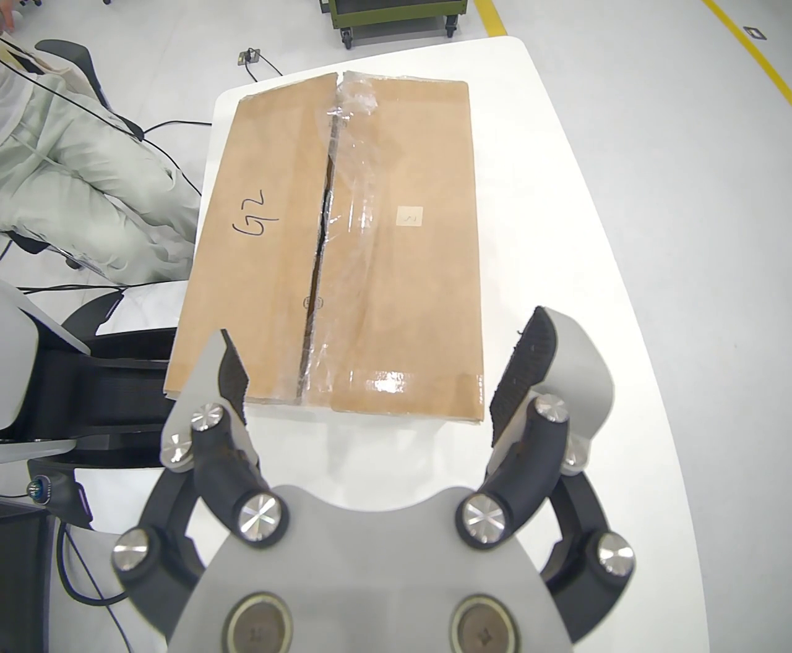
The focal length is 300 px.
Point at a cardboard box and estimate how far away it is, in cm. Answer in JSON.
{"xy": [353, 305], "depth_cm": 21.4}
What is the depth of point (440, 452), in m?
0.330
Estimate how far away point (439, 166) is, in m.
0.246
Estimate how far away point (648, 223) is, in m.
1.001
